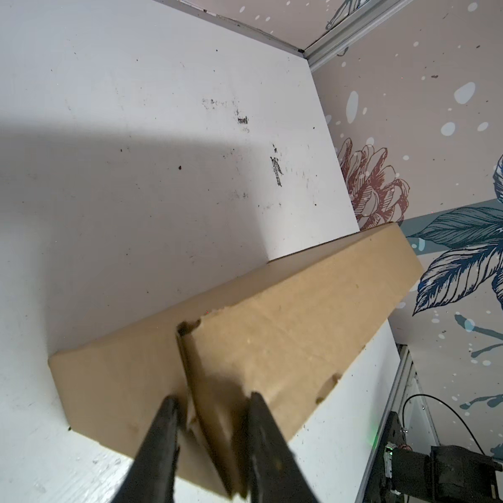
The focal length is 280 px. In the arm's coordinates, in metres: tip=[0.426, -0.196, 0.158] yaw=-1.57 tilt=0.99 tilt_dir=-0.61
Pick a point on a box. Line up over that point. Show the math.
Box: at (288, 313)
Where the gripper would land: (207, 409)
Offset right in the image ~ 0.037 m
Offset up in the image ~ 0.030 m
Image right, in the arm's axes = (cos(yaw), sin(yaw)) = (cos(-1.57), sin(-1.57)) = (0.001, -1.000)
Image up, in the arm's axes = (-sin(yaw), cos(yaw)) = (1.000, 0.001)
Move = offset right * image right + offset up * image up = 0.037 * (0.001, -1.000) + 0.030 * (1.000, 0.001) = (0.030, -0.037) m
Target = tip + move = (0.426, -0.196) + (0.030, -0.037) = (0.456, -0.233) m
Distance to move = sqrt(0.030**2 + (-0.037)**2) = 0.048 m
Lined up before moving (within 0.02 m)? 0.048 >= 0.02, so no
